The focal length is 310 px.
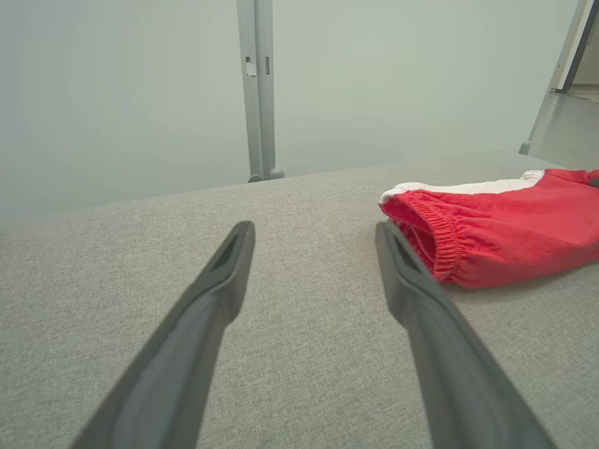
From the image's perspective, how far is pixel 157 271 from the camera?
0.265m

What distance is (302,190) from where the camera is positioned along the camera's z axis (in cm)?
40.7

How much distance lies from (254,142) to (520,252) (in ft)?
1.973

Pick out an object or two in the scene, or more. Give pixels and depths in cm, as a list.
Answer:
- garment (518, 230): 24.6 cm
- grey metal post (259, 94): 67.7 cm

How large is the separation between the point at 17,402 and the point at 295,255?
20.9 centimetres

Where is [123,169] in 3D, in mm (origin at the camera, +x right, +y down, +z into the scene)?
(-372, -117, 644)

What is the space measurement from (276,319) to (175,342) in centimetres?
16.7

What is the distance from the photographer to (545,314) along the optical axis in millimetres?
238

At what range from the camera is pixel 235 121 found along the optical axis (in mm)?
680

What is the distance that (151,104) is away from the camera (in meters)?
0.603

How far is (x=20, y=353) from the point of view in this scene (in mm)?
199

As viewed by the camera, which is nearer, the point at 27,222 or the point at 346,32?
the point at 27,222

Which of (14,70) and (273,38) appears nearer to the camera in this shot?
(14,70)

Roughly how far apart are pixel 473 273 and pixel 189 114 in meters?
0.606

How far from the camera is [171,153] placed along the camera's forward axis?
66.4 centimetres

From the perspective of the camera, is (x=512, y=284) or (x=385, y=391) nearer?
(x=385, y=391)

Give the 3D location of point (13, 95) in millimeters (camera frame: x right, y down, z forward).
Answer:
(-500, -226, 513)

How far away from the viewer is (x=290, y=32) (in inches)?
24.98
